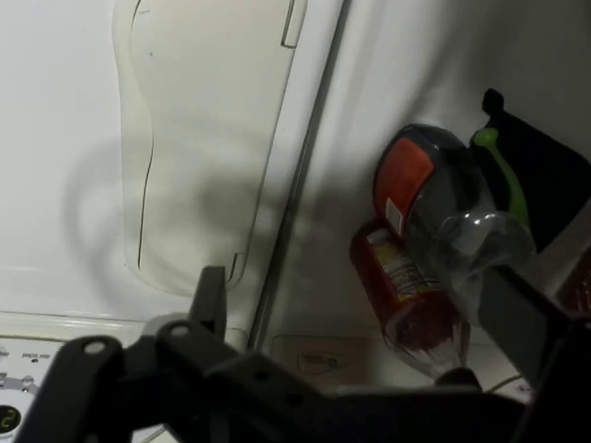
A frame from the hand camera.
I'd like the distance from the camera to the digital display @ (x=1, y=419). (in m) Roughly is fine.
0.42 metres

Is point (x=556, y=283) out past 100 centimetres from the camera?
no

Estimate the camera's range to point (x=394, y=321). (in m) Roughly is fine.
0.41 metres

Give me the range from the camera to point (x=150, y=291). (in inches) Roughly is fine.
19 inches

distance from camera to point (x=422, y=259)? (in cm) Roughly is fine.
40 centimetres

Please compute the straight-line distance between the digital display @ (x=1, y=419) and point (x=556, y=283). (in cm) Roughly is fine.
61 centimetres

